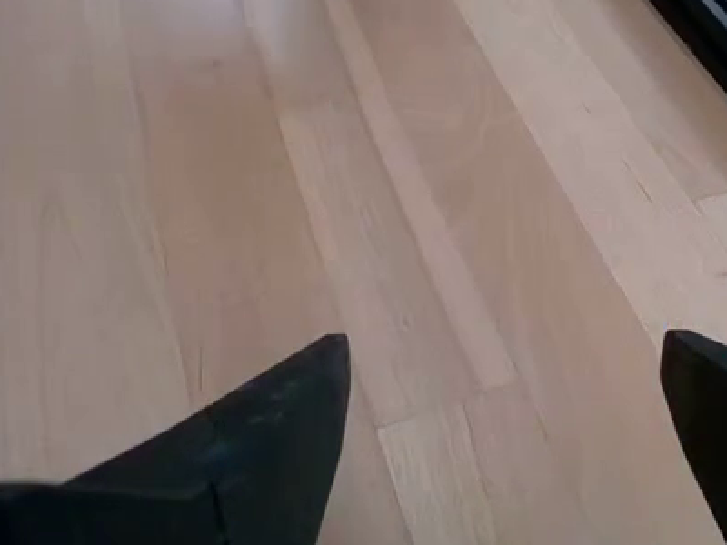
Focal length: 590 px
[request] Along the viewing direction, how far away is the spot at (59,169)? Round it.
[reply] About 22 cm
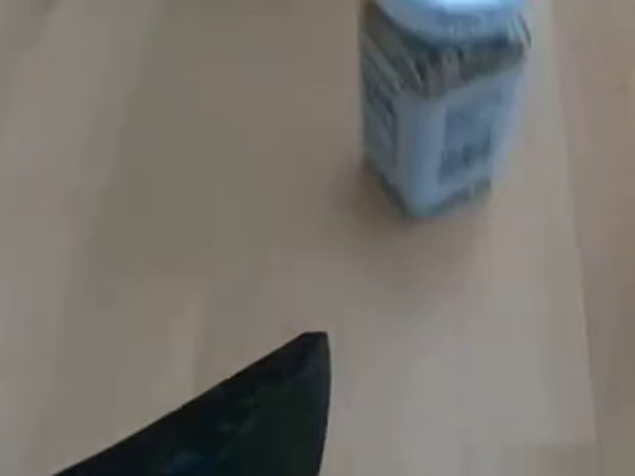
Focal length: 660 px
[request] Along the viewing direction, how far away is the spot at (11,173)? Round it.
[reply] About 28 cm
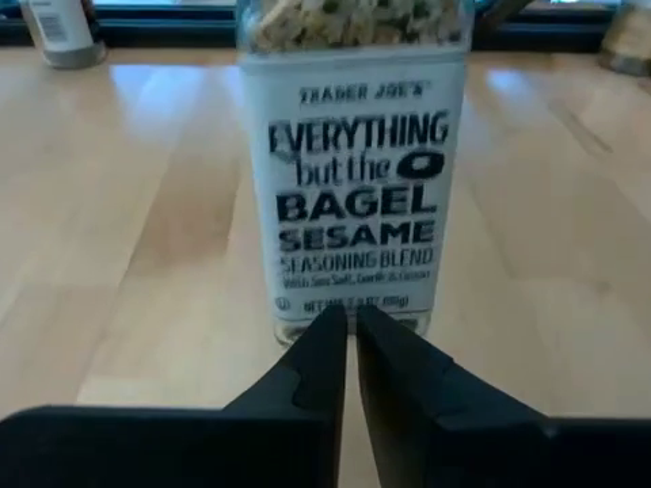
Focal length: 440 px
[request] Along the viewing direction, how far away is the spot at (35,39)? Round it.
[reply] About 36 cm
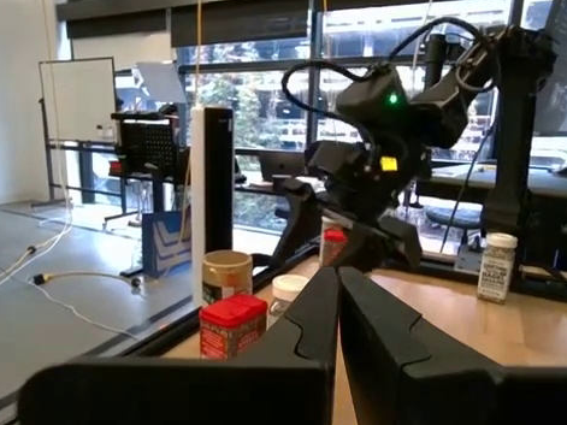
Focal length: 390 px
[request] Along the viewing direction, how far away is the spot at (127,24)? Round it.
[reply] About 423 cm
